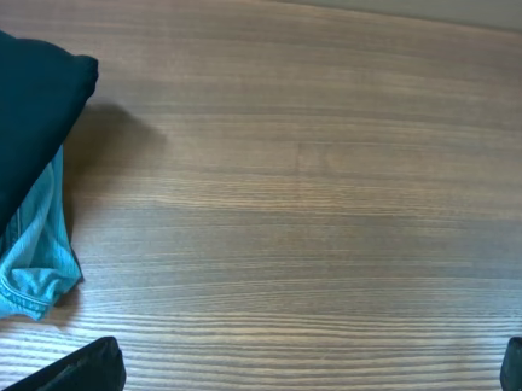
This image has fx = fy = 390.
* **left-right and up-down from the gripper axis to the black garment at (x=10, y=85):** 28.3 cm left, then 2.5 cm up.
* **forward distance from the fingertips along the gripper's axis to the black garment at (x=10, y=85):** 30.4 cm.
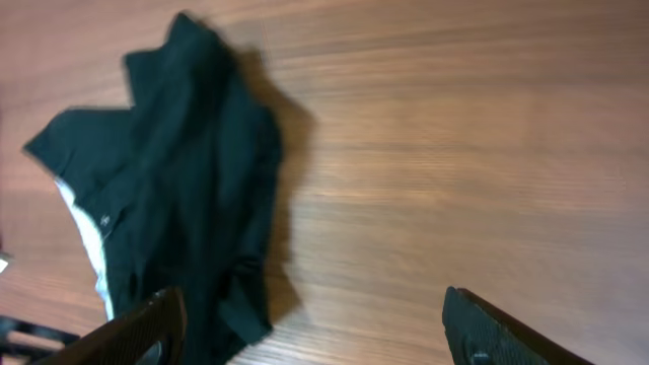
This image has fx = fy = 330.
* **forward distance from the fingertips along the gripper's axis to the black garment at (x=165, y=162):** 21.0 cm.
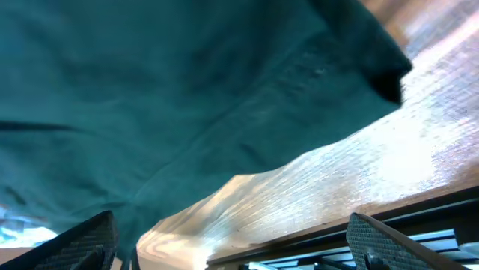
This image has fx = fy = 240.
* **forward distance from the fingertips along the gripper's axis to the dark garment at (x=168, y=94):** 4.0 cm.
